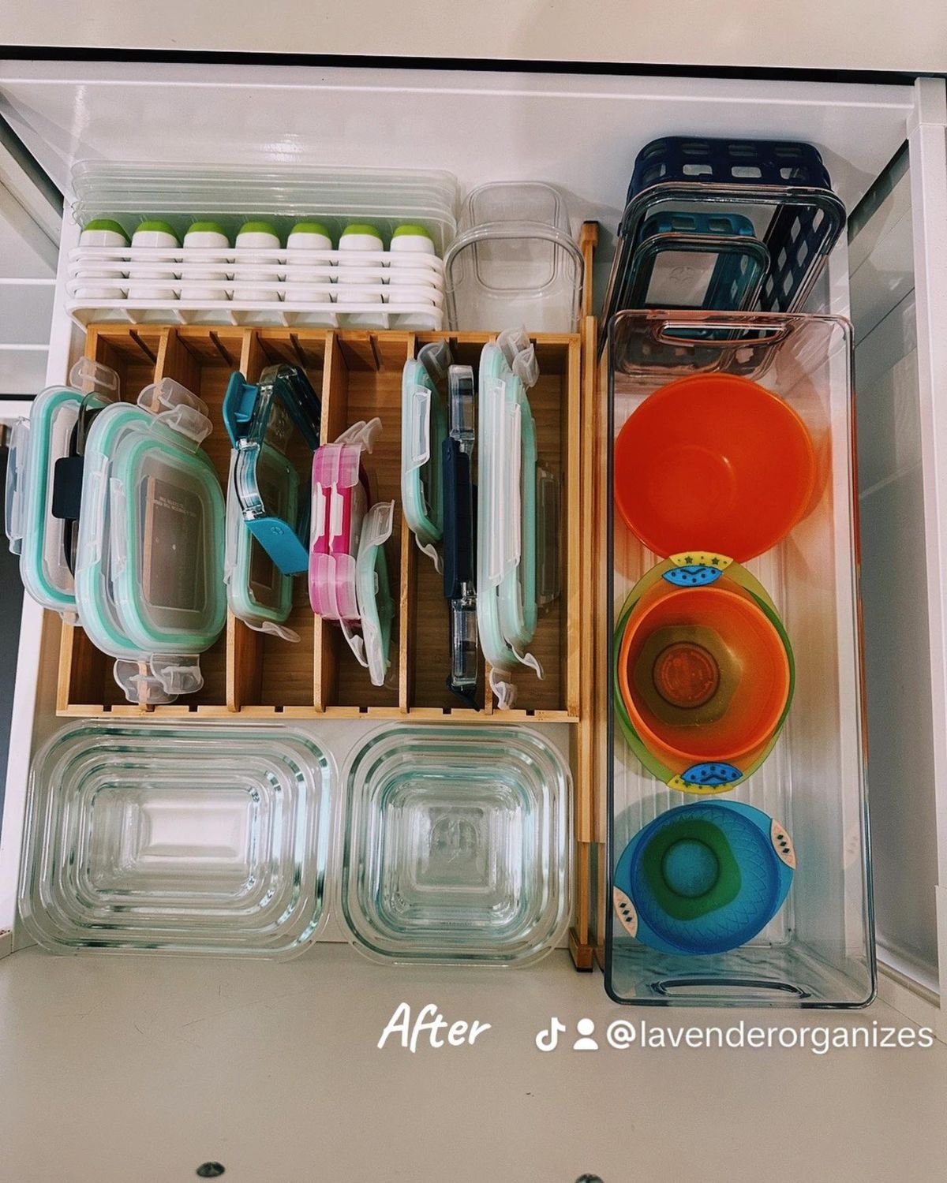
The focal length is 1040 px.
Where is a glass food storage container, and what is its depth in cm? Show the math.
Location: (177, 839)
Opposite edges: (23, 846), (333, 837)
Apparent span = sqrt((333 - 23)^2 + (846 - 837)^2) = 310 px
Physical span: about 23.0 cm
Distance from the camera = focal length * physical span / apparent span = 1040 * 23.0 / 310 = 77.2 cm
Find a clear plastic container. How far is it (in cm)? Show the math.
Location: (824, 681)
Opposite edges: (753, 316), (772, 1002)
Apparent span = sqrt((772 - 753)^2 + (1002 - 316)^2) = 686 px
Physical span: about 48.8 cm
Distance from the camera = focal length * physical span / apparent span = 1040 * 48.8 / 686 = 74.0 cm
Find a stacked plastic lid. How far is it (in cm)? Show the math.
Location: (264, 195)
Opposite edges: (72, 188), (456, 203)
Apparent span = sqrt((456 - 72)^2 + (203 - 188)^2) = 384 px
Physical span: about 27.4 cm
Distance from the camera = focal length * physical span / apparent span = 1040 * 27.4 / 384 = 74.2 cm
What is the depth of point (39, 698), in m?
0.757
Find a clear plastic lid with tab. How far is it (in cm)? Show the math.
Location: (461, 534)
Opposite edges: (458, 366), (468, 704)
Apparent span = sqrt((468 - 458)^2 + (704 - 366)^2) = 338 px
Physical span: about 22.7 cm
Distance from the camera = focal length * physical span / apparent span = 1040 * 22.7 / 338 = 69.8 cm
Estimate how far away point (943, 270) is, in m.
0.669
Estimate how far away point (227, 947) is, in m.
0.732
